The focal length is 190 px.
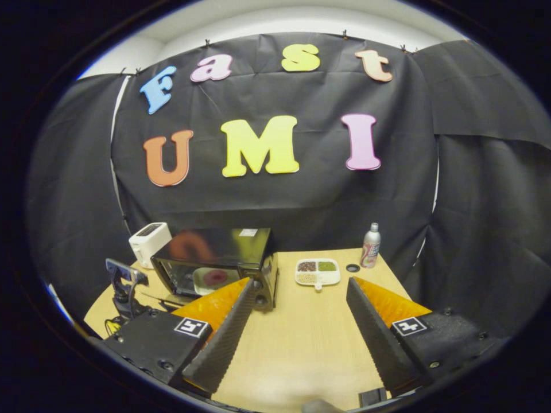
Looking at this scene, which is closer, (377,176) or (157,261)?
(157,261)

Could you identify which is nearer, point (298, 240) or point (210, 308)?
point (210, 308)

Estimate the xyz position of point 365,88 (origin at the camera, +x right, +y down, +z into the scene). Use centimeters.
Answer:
(39.9, -64.4, 61.7)

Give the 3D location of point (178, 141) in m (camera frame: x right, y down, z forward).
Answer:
(-0.454, -0.337, 0.716)

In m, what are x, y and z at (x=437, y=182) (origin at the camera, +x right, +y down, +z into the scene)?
(0.807, -0.146, 0.653)

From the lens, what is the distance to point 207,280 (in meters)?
0.512

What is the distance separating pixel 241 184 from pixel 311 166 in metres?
0.318

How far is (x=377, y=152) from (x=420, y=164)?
24.2 centimetres

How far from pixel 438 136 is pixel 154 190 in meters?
1.432

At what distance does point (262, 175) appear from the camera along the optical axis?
79.6 cm

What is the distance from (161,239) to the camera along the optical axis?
72.0 cm

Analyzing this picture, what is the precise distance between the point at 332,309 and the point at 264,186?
609mm

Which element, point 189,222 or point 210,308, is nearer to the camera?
point 210,308

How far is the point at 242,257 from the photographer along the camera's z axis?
43.5cm

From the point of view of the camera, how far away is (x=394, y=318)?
2.61 inches

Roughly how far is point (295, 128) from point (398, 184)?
0.553 metres

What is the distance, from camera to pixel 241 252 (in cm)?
46.6

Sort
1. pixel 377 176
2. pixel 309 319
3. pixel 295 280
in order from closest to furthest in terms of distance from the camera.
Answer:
pixel 309 319 → pixel 295 280 → pixel 377 176

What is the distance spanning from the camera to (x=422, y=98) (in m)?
0.547

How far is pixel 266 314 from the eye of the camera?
17.42 inches

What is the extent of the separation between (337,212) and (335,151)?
315 mm

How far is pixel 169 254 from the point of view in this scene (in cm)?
45.1

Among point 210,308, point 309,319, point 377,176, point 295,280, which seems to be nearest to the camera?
point 210,308
